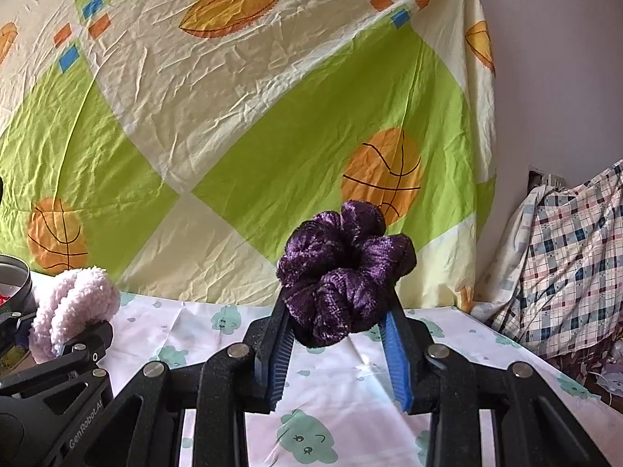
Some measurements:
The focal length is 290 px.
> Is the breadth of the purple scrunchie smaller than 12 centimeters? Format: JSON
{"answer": true}
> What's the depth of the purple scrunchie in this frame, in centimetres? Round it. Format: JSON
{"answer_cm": 11}
